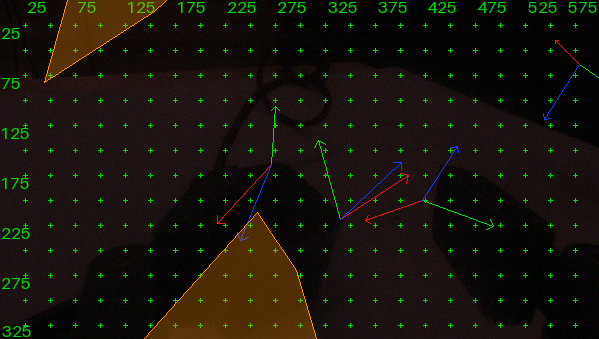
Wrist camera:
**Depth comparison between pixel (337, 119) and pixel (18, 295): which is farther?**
Pixel (337, 119).

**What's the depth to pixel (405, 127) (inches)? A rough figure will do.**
17 inches.

